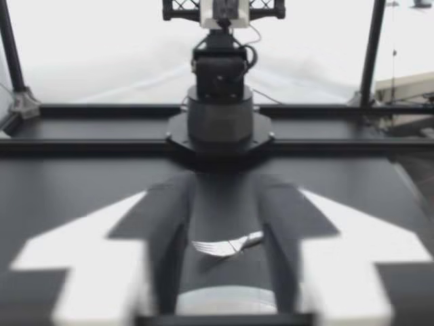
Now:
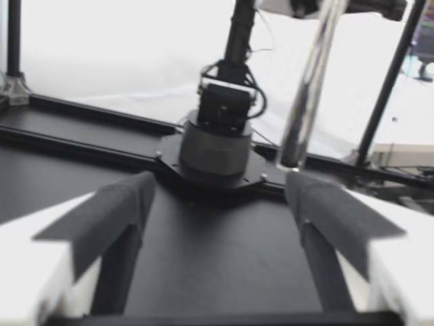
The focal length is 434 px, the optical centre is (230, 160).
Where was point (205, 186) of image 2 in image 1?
[217, 155]
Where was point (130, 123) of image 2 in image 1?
[137, 112]
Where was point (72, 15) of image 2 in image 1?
[61, 21]
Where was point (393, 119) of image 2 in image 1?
[394, 52]
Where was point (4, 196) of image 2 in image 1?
[37, 202]
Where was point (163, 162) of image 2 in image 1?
[174, 142]
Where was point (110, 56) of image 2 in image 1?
[105, 53]
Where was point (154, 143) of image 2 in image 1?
[163, 126]
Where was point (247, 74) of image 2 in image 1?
[234, 41]
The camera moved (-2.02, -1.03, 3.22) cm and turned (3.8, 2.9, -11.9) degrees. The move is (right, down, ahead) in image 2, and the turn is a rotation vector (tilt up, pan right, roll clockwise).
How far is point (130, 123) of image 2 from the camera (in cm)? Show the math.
Same point in image 1: (137, 112)
Lens distortion: small
Corrected for the turn = (137, 112) rotated by (-3.8, -2.9, 11.9) degrees = (124, 120)
Shift in x = 124 − 130 = -6 px, too small to triangulate
Estimated depth ≈ 88.5 cm
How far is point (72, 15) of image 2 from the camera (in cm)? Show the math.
Same point in image 1: (61, 21)
Lens distortion: small
Corrected for the turn = (61, 21) rotated by (-3.8, -2.9, 11.9) degrees = (69, 16)
Shift in x = 69 − 72 = -3 px, too small to triangulate
Estimated depth ≈ 102.9 cm
